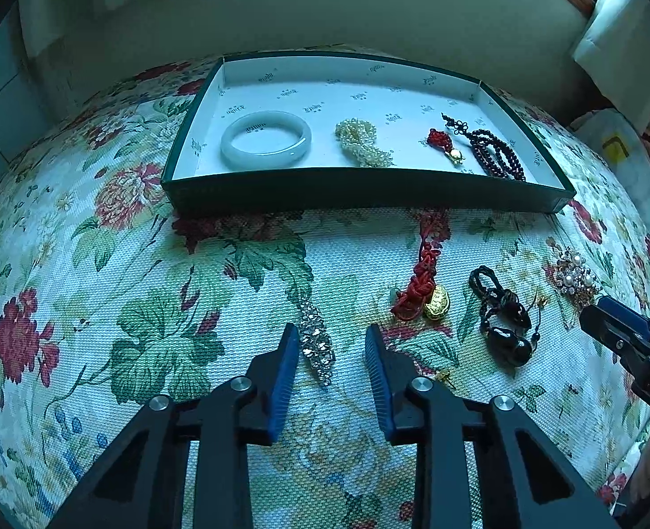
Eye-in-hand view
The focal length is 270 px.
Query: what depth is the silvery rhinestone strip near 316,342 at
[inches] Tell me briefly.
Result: About 5.0 inches.
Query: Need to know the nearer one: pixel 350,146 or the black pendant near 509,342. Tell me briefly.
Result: Should be the black pendant near 509,342.
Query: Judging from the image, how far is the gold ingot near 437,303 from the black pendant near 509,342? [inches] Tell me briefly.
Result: About 1.9 inches, straight-line.
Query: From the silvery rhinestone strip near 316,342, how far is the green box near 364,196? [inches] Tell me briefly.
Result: Close to 3.5 inches.
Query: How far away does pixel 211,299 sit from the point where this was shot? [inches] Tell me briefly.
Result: That's 5.3 inches.
